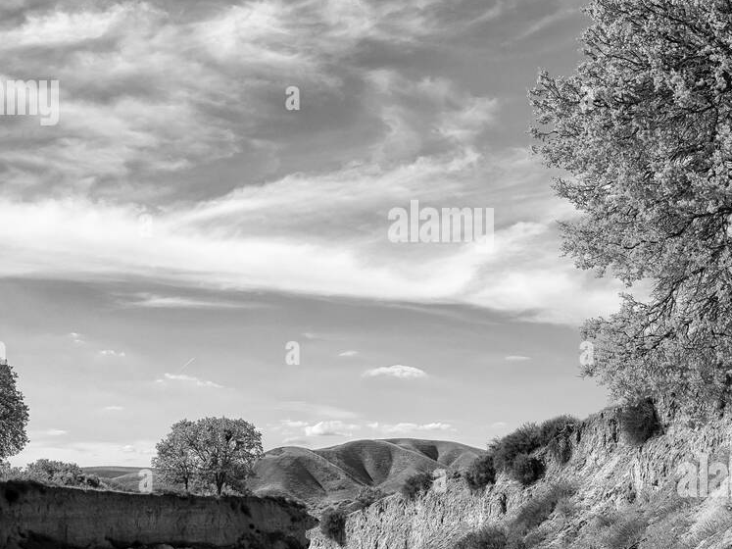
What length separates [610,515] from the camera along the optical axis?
2114 centimetres

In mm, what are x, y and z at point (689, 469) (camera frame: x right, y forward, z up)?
(8598, 19386, -5172)

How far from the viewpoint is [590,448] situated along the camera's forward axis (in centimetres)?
2613

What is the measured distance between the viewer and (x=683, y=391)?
15.4 m

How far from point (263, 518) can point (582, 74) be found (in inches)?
2517

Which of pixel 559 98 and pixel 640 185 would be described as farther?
pixel 559 98

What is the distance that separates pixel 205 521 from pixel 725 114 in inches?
2429

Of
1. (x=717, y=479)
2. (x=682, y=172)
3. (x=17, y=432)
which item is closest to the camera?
(x=682, y=172)

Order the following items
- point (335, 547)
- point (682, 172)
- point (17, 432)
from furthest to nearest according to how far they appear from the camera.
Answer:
point (17, 432) → point (335, 547) → point (682, 172)

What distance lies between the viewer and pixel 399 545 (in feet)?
115

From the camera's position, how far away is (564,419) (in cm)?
2877

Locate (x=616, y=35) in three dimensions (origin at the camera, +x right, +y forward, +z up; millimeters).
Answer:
(5783, 16927, 5490)

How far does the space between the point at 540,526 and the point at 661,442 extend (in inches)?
205

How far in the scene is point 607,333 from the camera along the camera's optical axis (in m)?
15.9

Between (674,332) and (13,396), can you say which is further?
(13,396)

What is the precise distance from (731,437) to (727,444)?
0.49 meters

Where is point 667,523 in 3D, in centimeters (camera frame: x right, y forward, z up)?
(739, 1791, -608)

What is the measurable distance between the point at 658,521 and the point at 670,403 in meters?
4.33

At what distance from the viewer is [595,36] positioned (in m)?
18.0

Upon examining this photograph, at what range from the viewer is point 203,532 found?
219 feet

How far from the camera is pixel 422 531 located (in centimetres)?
3366

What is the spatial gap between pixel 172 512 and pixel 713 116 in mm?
59817

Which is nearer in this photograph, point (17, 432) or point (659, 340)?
point (659, 340)
